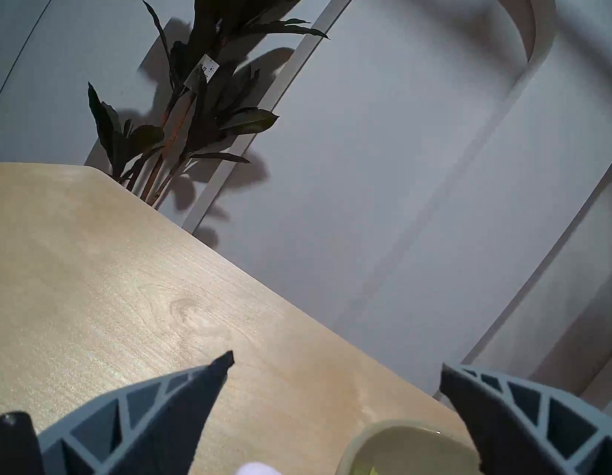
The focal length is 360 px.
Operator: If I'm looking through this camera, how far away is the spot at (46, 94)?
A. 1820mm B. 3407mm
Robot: A
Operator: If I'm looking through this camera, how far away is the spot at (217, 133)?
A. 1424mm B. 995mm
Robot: A
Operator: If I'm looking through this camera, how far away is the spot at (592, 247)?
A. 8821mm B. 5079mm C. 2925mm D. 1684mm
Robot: D
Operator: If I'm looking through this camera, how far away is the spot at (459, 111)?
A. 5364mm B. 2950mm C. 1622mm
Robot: C
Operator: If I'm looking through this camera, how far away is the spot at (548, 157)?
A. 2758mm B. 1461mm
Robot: B
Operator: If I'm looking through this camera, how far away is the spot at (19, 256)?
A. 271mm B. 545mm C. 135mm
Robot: A
